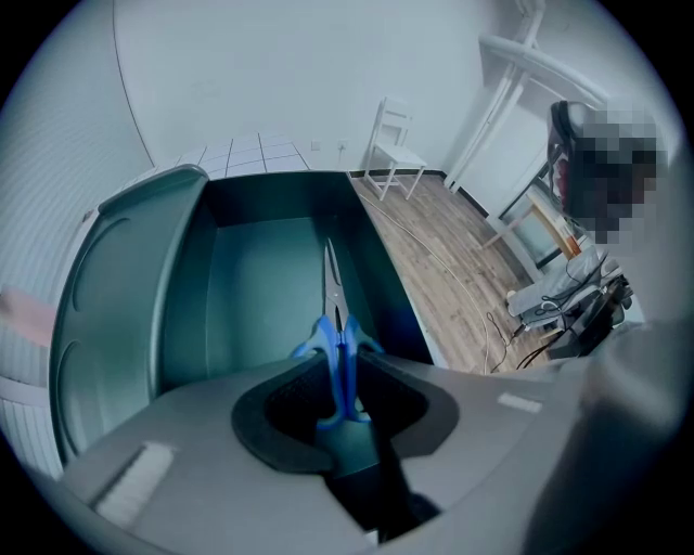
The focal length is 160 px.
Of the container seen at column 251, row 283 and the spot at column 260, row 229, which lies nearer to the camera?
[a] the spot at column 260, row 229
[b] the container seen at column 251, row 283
[b] the container seen at column 251, row 283
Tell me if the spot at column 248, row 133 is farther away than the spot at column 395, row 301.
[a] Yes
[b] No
[a] Yes
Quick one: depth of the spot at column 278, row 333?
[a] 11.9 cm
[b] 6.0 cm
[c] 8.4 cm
[a] 11.9 cm
